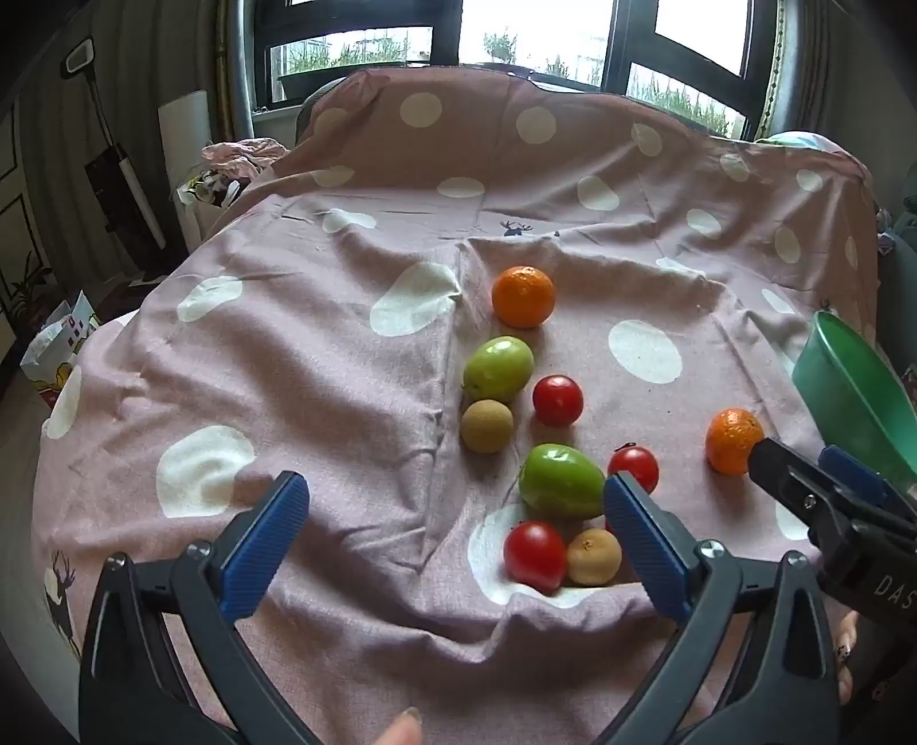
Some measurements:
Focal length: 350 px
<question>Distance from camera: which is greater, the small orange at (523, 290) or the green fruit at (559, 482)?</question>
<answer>The small orange.</answer>
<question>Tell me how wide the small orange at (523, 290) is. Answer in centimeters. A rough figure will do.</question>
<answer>Roughly 5 centimeters.</answer>
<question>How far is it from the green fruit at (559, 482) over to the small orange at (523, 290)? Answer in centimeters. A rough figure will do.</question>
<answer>Roughly 14 centimeters.</answer>
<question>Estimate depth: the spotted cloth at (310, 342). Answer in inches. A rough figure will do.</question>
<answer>Roughly 8 inches.</answer>
